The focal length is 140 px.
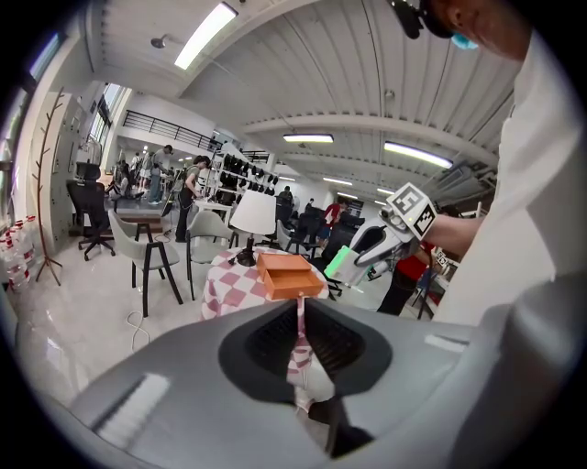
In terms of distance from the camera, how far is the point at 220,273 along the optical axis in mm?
536

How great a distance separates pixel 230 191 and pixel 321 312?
342.5cm

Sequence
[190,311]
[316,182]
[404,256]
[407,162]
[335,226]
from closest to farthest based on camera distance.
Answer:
[404,256] → [190,311] → [335,226] → [407,162] → [316,182]

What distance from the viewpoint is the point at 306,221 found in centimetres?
239.7

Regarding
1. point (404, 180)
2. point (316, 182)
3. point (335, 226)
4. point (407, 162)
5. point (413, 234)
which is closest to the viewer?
point (413, 234)

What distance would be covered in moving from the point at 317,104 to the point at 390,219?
2.700 metres

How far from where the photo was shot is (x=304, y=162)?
454.1 centimetres

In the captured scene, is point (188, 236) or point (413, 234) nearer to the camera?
point (413, 234)

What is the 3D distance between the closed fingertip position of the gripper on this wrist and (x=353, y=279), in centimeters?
23.4

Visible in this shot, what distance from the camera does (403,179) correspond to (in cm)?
347.9

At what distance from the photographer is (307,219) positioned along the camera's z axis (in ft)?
7.810

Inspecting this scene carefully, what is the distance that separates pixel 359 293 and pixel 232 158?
3.791m

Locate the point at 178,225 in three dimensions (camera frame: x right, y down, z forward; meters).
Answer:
(-2.040, -0.124, 1.991)

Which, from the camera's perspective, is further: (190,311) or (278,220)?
(278,220)

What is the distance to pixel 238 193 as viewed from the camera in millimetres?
3214

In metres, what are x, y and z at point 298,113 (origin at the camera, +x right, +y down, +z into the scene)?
(0.059, -2.349, 2.206)

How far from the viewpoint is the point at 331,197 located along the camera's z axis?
15.780 feet

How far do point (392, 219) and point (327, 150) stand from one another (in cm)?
408.3

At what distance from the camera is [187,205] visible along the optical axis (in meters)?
1.972

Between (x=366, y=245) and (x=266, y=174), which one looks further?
(x=266, y=174)

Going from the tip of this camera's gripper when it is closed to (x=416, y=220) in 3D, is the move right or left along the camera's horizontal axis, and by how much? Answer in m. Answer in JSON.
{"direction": "right", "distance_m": 0.205}

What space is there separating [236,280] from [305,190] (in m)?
5.093

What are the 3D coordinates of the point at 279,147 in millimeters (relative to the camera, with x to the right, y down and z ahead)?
(-516, -2713, 3985)

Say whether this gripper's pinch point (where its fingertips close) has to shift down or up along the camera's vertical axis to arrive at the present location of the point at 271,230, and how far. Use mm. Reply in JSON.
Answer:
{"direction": "up", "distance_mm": 65}

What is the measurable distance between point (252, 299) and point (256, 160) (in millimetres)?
5593

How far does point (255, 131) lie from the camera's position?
297.0 centimetres

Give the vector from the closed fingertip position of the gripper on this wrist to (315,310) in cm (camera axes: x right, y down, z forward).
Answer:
(0.7, 0.5, -1.4)
